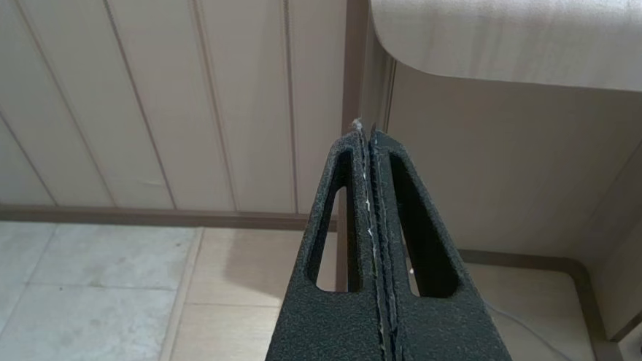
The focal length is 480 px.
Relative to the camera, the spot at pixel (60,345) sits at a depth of 811 millimetres.
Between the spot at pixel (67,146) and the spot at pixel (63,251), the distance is 227 millimetres.
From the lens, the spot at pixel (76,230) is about 953 millimetres away.
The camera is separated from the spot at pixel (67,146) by 824 millimetres.
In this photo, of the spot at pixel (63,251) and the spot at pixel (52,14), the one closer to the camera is the spot at pixel (52,14).
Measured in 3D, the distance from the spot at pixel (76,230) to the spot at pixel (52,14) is 468 millimetres.
